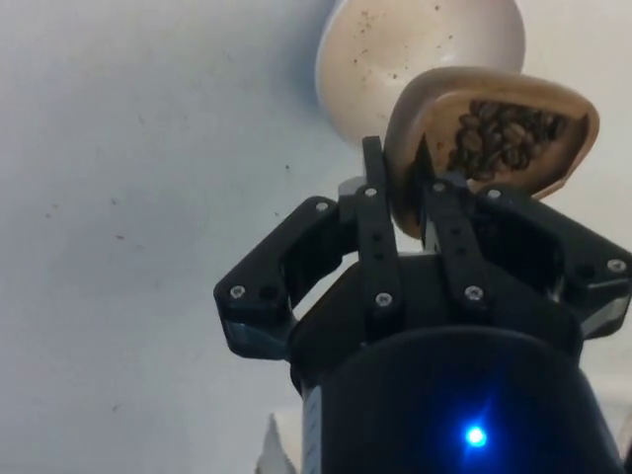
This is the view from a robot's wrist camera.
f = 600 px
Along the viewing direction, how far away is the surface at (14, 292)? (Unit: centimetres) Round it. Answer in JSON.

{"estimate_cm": 48}

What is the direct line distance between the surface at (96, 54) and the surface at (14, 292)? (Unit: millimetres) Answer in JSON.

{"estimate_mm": 221}

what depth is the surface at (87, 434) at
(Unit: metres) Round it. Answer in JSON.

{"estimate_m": 0.62}

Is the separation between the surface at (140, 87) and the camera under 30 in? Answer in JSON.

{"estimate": true}

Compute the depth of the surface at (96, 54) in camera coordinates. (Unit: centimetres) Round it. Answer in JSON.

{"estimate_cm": 37}

